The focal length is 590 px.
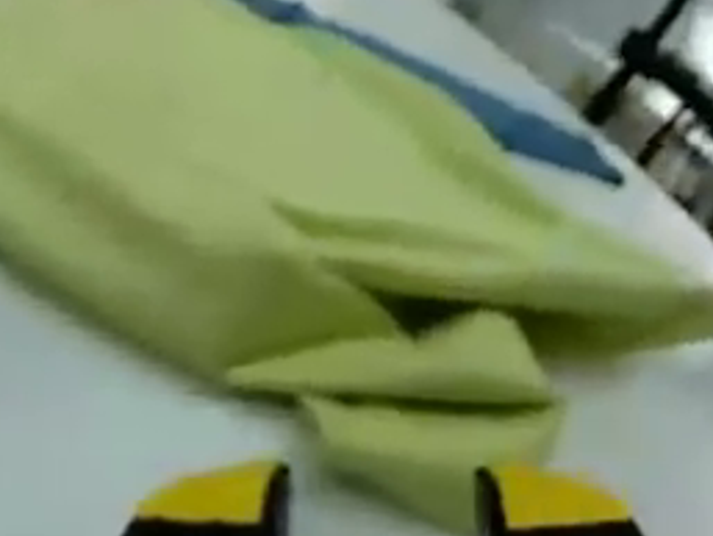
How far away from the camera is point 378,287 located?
0.178m

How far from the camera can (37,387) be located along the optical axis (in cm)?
11.7

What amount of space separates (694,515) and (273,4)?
39.4cm

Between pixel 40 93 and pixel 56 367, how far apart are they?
3.60 inches

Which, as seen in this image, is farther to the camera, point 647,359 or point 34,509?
point 647,359

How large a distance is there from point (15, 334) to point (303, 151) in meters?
0.141

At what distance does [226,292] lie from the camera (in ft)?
0.490

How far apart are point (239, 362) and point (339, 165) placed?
0.383 ft

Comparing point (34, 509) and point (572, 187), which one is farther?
point (572, 187)

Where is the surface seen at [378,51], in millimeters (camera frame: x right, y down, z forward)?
(16, -164, 427)

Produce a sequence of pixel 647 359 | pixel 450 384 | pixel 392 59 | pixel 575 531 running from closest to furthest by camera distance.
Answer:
pixel 575 531 < pixel 450 384 < pixel 647 359 < pixel 392 59

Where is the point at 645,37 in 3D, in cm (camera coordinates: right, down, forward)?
(46.8, -36.7, 82.0)

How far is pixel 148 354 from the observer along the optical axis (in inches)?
5.55

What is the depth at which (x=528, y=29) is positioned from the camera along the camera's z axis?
13.969ft

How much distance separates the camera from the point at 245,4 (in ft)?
1.145

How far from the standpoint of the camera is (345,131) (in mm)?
272

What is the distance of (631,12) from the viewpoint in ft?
12.416

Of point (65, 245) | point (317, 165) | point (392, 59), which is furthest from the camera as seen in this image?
point (392, 59)

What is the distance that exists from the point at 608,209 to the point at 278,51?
0.973ft

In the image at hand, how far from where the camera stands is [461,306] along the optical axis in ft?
0.637

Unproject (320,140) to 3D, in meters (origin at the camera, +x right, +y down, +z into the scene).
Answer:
(-0.016, -0.055, 0.251)

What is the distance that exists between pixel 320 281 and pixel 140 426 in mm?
61
